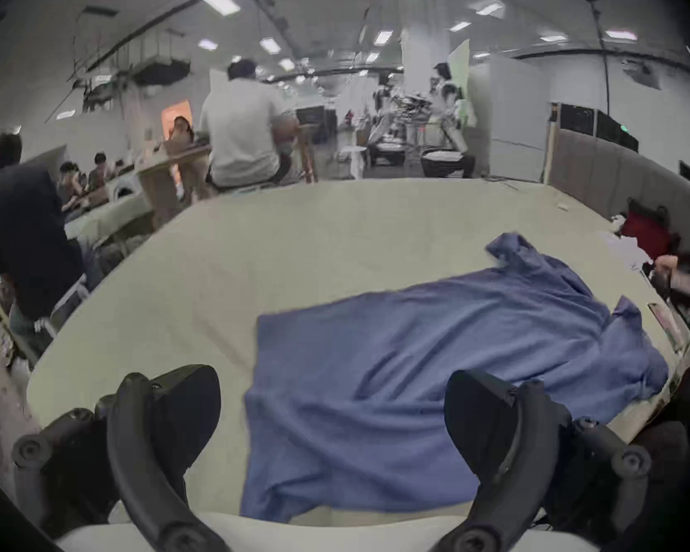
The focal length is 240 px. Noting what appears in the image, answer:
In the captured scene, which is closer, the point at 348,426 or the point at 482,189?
the point at 348,426

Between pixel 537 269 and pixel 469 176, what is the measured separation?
287.0cm

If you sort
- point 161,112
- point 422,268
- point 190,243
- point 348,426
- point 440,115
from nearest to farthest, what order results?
point 348,426 → point 422,268 → point 190,243 → point 440,115 → point 161,112

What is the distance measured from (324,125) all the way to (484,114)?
540.1 cm

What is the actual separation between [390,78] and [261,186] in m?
3.147

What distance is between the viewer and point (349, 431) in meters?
0.215

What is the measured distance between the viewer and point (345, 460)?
7.39 inches

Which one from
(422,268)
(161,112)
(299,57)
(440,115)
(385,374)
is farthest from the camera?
(299,57)

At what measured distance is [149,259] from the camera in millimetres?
588

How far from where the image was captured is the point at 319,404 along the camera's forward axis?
242mm

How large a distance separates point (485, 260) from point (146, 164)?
2622 mm

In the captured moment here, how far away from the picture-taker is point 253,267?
50.6cm

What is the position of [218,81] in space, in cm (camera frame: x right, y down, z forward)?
(-347.3, -541.0, 441.6)

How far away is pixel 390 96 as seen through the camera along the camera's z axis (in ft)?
9.147

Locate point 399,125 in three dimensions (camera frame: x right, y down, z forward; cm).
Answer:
(92.6, -244.3, 329.3)

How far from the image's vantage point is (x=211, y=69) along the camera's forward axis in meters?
4.017

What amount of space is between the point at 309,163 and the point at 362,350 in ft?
5.698

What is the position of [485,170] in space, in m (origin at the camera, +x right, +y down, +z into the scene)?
(1.997, -1.441, 2.724)

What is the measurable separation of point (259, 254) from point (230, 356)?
0.298m

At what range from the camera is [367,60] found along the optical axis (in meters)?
5.096

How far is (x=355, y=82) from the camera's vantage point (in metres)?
5.549

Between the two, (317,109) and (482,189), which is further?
(317,109)

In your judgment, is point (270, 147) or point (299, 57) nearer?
point (270, 147)
